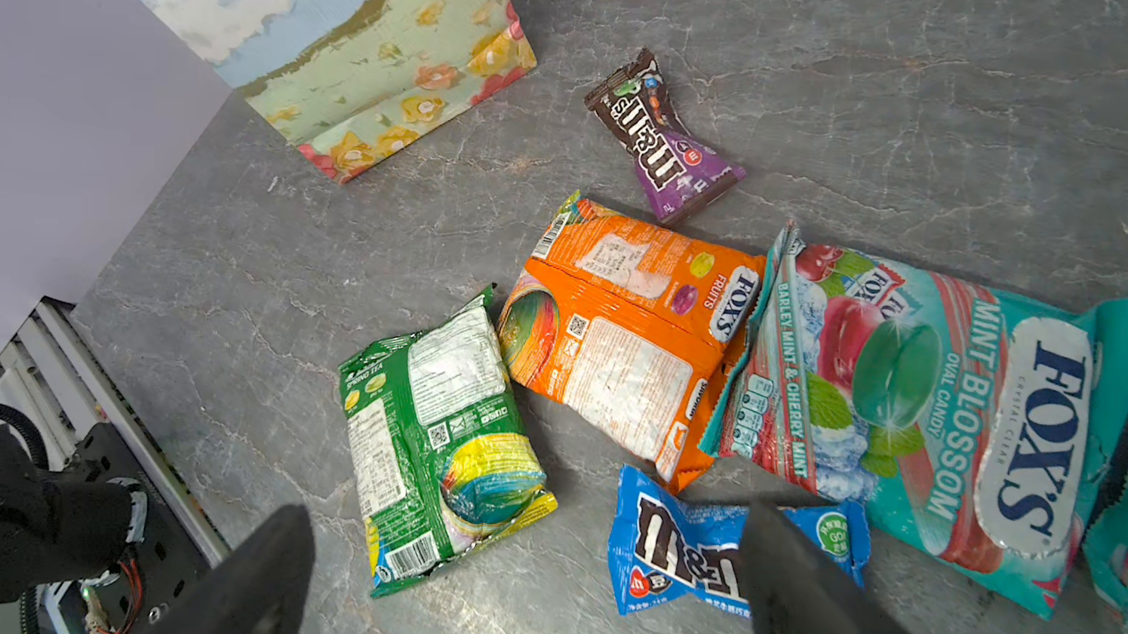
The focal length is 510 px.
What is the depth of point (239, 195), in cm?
52.3
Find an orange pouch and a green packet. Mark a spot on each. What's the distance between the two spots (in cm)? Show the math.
Orange pouch: pixel (630, 303), depth: about 29.4 cm
Green packet: pixel (449, 470), depth: about 29.6 cm
Gap across the image: about 13.9 cm
Depth gap = 29.6 - 29.4 = 0.2 cm
Straight-line distance = sqrt(gap across the image^2 + depth gap^2) = sqrt(13.9^2 + 0.2^2) = 13.9 cm
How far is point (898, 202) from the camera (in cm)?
29.9
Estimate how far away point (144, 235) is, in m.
0.56
